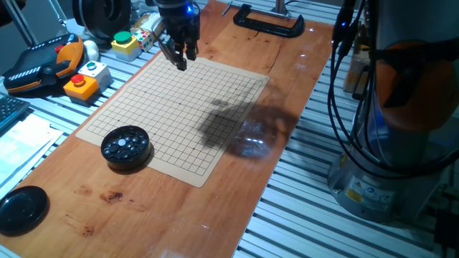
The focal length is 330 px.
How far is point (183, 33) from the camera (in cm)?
76.2
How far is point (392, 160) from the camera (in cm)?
65.4
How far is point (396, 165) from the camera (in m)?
0.654
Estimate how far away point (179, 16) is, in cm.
71.7
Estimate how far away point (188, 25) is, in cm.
78.6
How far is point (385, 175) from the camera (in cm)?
67.2
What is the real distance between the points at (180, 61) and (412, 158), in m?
0.555
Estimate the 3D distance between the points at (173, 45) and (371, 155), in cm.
50.7
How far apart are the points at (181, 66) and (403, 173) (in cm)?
55.0
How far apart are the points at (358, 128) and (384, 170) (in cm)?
10.2
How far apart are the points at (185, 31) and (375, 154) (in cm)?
50.2
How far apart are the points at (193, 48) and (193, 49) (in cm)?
0.3
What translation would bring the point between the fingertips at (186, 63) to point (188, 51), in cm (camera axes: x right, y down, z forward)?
0.5, -3.2, 0.1
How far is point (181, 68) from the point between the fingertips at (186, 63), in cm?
3.3
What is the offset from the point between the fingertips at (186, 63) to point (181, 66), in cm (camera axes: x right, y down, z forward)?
-0.8, 1.3, -3.1
